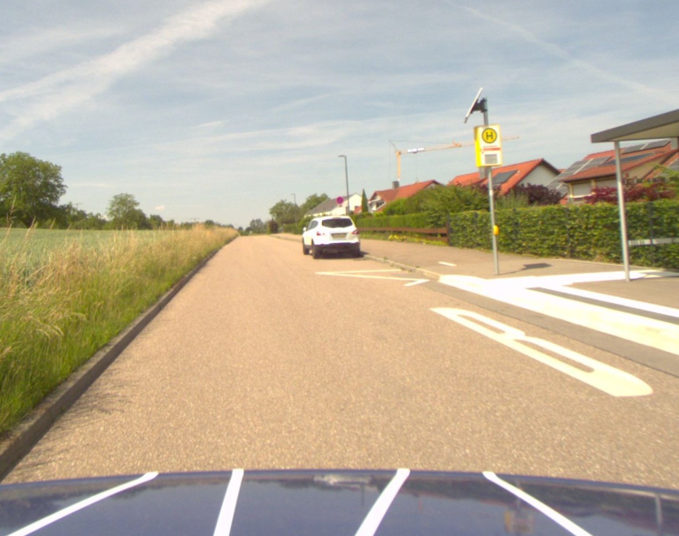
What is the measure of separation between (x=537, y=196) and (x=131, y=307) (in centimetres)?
2038

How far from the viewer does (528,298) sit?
921 cm

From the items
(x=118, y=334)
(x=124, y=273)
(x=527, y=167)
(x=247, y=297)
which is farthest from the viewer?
(x=527, y=167)

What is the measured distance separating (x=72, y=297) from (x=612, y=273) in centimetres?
1068

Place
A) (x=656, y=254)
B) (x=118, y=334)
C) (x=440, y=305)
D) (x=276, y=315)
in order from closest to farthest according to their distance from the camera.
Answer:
(x=118, y=334) < (x=276, y=315) < (x=440, y=305) < (x=656, y=254)

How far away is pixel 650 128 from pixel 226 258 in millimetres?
16740

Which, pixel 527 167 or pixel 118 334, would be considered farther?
pixel 527 167

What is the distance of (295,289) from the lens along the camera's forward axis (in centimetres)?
1171

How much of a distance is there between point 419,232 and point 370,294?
14.2 metres

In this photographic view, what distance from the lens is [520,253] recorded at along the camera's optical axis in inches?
629

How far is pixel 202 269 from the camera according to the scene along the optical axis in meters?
16.7

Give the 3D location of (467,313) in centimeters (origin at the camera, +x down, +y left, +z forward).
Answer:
(73, -201, 895)

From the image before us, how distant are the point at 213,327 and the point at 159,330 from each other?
84 centimetres

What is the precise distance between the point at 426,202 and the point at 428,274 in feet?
34.2

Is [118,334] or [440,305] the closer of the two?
[118,334]

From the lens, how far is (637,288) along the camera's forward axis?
31.6ft

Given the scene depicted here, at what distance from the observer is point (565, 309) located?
8.16m

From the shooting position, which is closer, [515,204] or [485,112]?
[485,112]

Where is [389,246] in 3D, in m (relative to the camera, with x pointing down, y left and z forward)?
(-1.04, -2.01, 23.66)

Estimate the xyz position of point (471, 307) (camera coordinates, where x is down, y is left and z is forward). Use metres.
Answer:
(0.65, -2.17, 9.35)

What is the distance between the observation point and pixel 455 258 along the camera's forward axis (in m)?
16.7

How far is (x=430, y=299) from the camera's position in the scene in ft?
33.5

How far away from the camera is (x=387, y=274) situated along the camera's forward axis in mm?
14508
